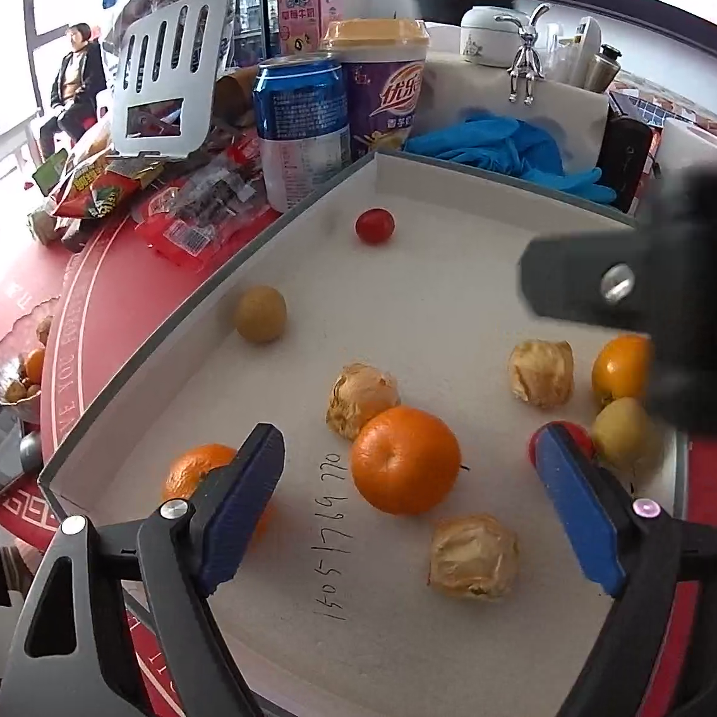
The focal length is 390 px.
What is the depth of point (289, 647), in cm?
8.9
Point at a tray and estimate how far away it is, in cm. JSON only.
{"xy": [431, 307], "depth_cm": 19.8}
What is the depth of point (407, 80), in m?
0.235
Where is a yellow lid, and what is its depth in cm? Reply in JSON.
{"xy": [357, 31], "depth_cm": 20.3}
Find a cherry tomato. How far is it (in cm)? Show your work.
Pixel: (374, 227)
Endpoints: (355, 226), (394, 226)
Apparent size = 394 − 355 = 39 px
Physical size ≈ 2.3 cm
Depth = focal length × physical size ÷ apparent size = 390 × 2.3 ÷ 39 = 23.0 cm
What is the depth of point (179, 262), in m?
0.221
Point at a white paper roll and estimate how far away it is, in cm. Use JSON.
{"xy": [687, 148], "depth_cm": 20.3}
